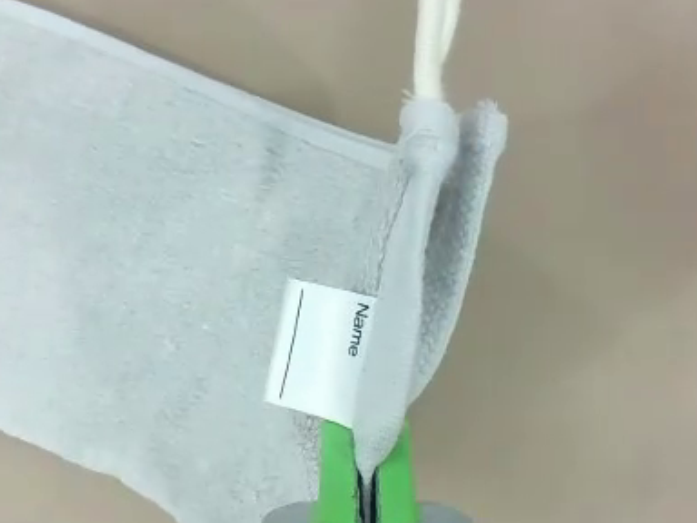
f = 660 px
Looking at the small white tag at <314, 355> and the spot at pixel <82, 502>, what sits nearer the lens is the small white tag at <314, 355>.
The 3D distance between the spot at pixel <82, 502> and the small white tag at <314, 355> comes to 211 millimeters.
The spot at pixel <117, 88> lies at roughly 255 millimeters from the camera.
Between the spot at pixel <86, 420> and the spot at pixel <549, 69>, the distance is 260 millimeters.
